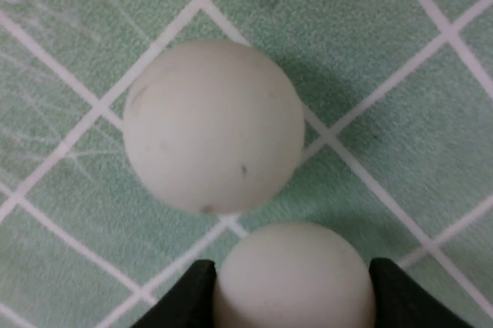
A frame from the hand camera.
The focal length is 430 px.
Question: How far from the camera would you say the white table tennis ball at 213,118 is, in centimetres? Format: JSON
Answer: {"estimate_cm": 8.2}

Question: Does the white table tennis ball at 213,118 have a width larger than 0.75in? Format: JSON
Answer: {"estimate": true}

